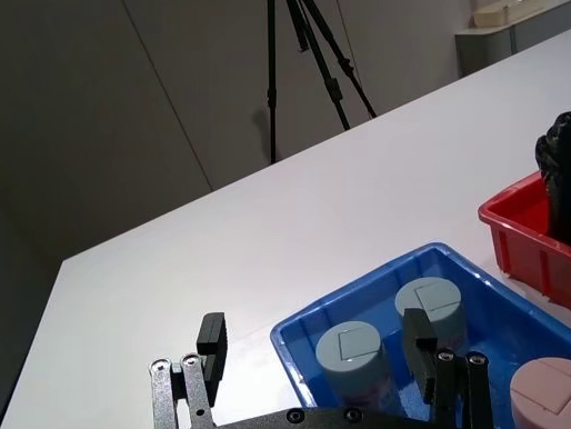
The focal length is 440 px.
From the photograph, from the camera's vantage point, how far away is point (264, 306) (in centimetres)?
54.4

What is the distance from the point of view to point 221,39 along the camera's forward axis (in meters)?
2.663

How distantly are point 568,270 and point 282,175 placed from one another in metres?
0.611

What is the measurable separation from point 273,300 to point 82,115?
2393 millimetres

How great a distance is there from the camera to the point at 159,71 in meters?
2.610

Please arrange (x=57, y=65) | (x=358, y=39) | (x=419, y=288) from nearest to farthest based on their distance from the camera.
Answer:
(x=419, y=288) → (x=57, y=65) → (x=358, y=39)

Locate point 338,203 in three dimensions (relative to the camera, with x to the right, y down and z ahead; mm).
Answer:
(85, -17, 699)

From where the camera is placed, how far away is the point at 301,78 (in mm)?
2928

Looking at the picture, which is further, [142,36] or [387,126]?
[142,36]

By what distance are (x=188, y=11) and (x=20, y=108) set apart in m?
1.081

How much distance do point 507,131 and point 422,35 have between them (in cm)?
242.7

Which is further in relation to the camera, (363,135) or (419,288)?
(363,135)

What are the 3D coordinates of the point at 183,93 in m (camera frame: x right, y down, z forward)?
(-0.626, -0.744, 2.702)

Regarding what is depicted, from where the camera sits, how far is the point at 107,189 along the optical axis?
2.725 meters

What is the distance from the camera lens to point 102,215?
9.080ft

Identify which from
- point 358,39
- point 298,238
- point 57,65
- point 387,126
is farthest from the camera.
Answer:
point 358,39

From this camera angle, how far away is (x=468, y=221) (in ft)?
1.741

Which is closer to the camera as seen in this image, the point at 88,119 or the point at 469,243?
the point at 469,243

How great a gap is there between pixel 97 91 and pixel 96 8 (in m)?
0.440

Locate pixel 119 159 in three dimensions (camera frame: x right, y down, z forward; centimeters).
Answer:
(-101.5, -33.7, 268.8)

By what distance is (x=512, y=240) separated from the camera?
0.396m

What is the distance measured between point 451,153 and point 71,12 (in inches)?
93.27

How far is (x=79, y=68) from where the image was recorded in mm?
2435
